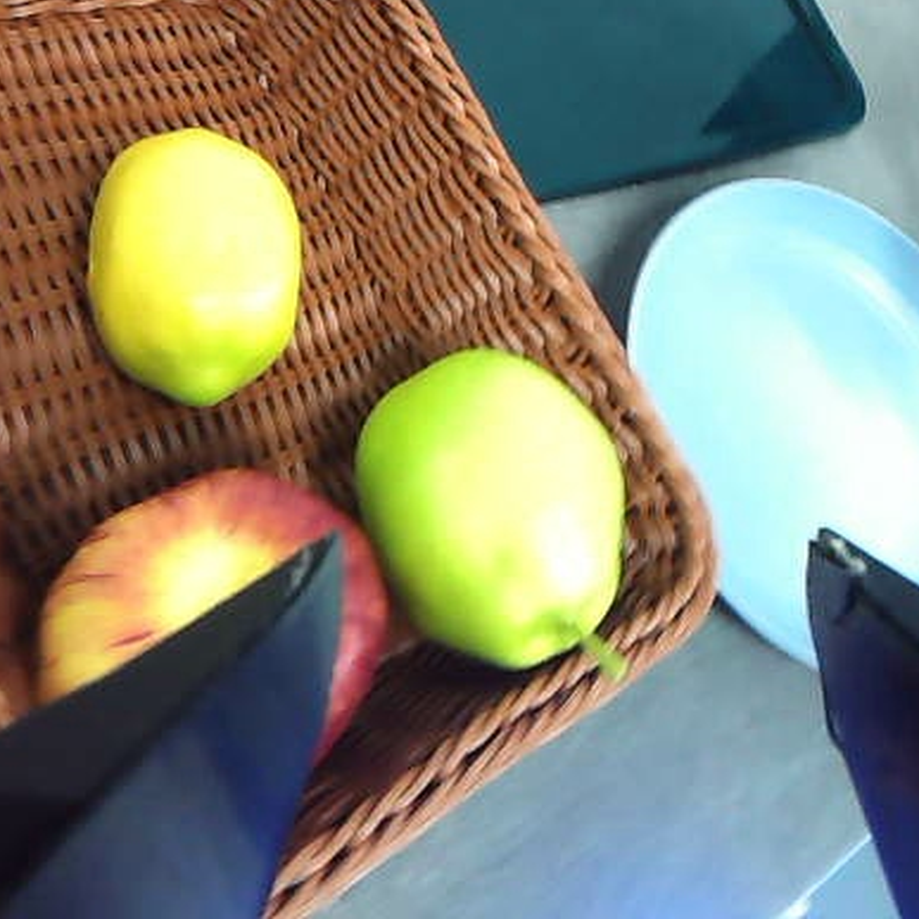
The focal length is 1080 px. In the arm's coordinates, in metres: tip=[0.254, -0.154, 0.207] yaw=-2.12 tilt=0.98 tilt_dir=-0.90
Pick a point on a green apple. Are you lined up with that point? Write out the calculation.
Green apple: pixel (492, 504)
Going straight down, the gripper lands at: (248, 797)
Offset right in the picture ≈ 0.035 m
Offset up in the picture ≈ 0.059 m
Picture right, in the arm's axes = (cos(yaw), sin(yaw)) = (cos(-2.12), sin(-2.12)) = (-0.522, -0.853)
Picture up, in the arm's axes = (-sin(yaw), cos(yaw)) = (0.853, -0.522)
Move = offset right × picture right + offset up × picture up = 0.035 × (-0.522, -0.853) + 0.059 × (0.853, -0.522) = (0.032, -0.061) m
Target = tip + move = (0.254, -0.154) + (0.032, -0.061) = (0.286, -0.215) m
Distance to move = √(0.032² + (-0.061)²) = 0.069 m
Lined up (within 0.02 m)? 0.069 ≥ 0.02, so no
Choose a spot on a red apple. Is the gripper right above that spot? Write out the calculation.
Red apple: pixel (193, 575)
Going straight down, the gripper lands at: (248, 797)
Offset right in the picture ≈ -0.031 m
Offset up in the picture ≈ 0.032 m
Picture right, in the arm's axes = (cos(yaw), sin(yaw)) = (cos(-2.12), sin(-2.12)) = (-0.522, -0.853)
Picture up, in the arm's axes = (-sin(yaw), cos(yaw)) = (0.853, -0.522)
Move = offset right × picture right + offset up × picture up = -0.031 × (-0.522, -0.853) + 0.032 × (0.853, -0.522) = (0.043, 0.010) m
Target = tip + move = (0.254, -0.154) + (0.043, 0.010) = (0.297, -0.144) m
Distance to move = √(0.043² + 0.010²) = 0.044 m
Lined up (within 0.02 m)? 0.044 ≥ 0.02, so no
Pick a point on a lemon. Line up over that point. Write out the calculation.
Lemon: pixel (198, 267)
Going straight down, the gripper lands at: (248, 797)
Offset right in the picture ≈ -0.043 m
Offset up in the picture ≈ 0.116 m
Picture right, in the arm's axes = (cos(yaw), sin(yaw)) = (cos(-2.12), sin(-2.12)) = (-0.522, -0.853)
Picture up, in the arm's axes = (-sin(yaw), cos(yaw)) = (0.853, -0.522)
Move = offset right × picture right + offset up × picture up = -0.043 × (-0.522, -0.853) + 0.116 × (0.853, -0.522) = (0.121, -0.024) m
Target = tip + move = (0.254, -0.154) + (0.121, -0.024) = (0.375, -0.178) m
Distance to move = √(0.121² + (-0.024)²) = 0.123 m
Lined up already (within 0.02 m)? 0.123 ≥ 0.02, so no
